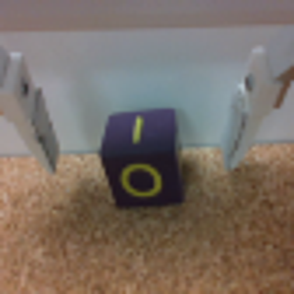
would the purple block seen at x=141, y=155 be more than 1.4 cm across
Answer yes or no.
Yes.
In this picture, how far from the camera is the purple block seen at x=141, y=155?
Measured from the camera, the purple block seen at x=141, y=155 is 0.163 m away.
